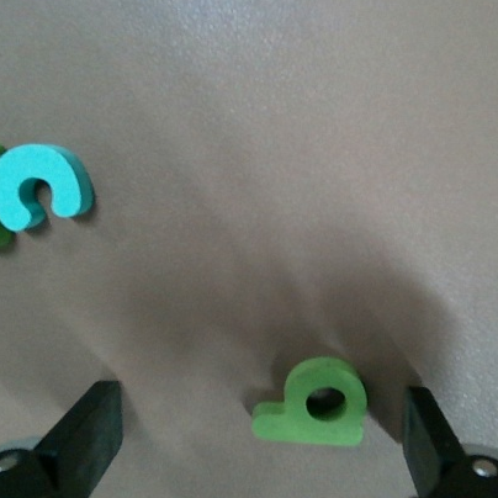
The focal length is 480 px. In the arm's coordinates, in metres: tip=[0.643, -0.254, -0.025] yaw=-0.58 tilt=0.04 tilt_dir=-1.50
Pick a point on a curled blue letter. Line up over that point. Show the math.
Curled blue letter: at (26, 164)
Where the gripper would land: (264, 409)
Error right in the image ≈ -0.061 m
Error up in the image ≈ 0.083 m
Image right, in the arm's axes = (cos(yaw), sin(yaw)) = (cos(-0.58), sin(-0.58)) = (0.836, -0.548)
Image up, in the arm's axes = (-sin(yaw), cos(yaw)) = (0.548, 0.836)
Move = error right · image right + error up · image up = -0.061 · (0.836, -0.548) + 0.083 · (0.548, 0.836) = (-0.006, 0.103) m
Goal = tip + move = (0.643, -0.254) + (-0.006, 0.103) = (0.637, -0.151) m
Distance to move = √((-0.006)² + 0.103²) = 0.103 m
Lined up to begin with (within 0.02 m)? 0.103 ≥ 0.02, so no
